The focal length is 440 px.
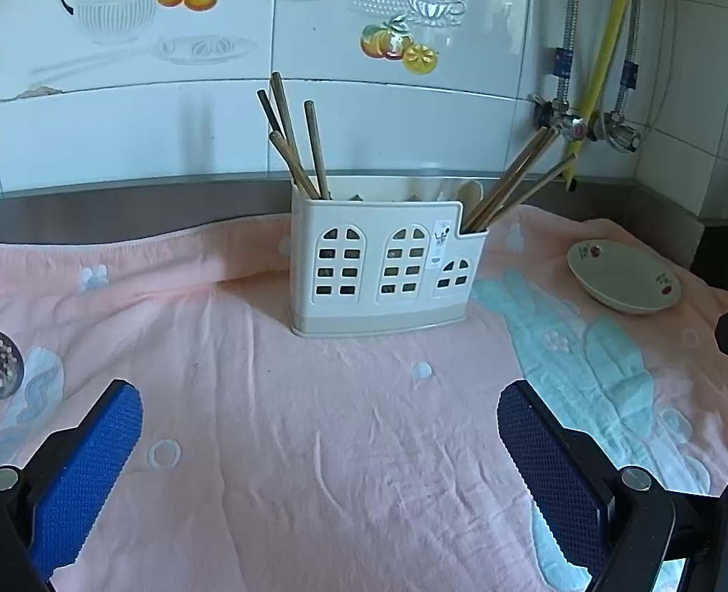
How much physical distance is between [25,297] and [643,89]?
95.9cm

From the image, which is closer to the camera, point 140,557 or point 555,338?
point 140,557

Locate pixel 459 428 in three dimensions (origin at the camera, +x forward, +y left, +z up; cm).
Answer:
(35.3, -8.0, -11.1)

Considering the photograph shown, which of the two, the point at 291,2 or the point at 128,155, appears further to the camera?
the point at 128,155

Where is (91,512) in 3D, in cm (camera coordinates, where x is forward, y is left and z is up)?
(7.5, 5.8, -4.9)

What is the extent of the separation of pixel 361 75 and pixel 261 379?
13.53 inches

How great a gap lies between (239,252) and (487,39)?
0.404 metres

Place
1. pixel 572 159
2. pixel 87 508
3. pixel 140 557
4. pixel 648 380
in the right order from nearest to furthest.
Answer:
pixel 87 508 → pixel 140 557 → pixel 648 380 → pixel 572 159

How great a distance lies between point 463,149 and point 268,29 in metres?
0.293

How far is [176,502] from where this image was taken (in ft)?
0.848

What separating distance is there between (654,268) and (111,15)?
0.787 metres

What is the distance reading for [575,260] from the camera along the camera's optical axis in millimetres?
597

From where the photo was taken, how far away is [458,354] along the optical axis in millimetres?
435

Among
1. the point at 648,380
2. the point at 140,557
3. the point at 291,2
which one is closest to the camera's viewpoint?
the point at 140,557

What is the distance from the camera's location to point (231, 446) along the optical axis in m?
0.308

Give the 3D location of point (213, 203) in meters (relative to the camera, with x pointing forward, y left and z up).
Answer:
(0.458, 0.164, 0.100)

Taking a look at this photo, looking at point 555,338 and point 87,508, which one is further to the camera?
point 555,338

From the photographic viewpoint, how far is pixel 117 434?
0.303ft

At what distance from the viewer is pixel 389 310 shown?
0.436 m

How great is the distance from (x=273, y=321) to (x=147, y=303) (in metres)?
0.136

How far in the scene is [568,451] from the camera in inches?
3.26

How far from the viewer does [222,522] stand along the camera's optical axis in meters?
0.254

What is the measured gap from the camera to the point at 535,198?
0.605m
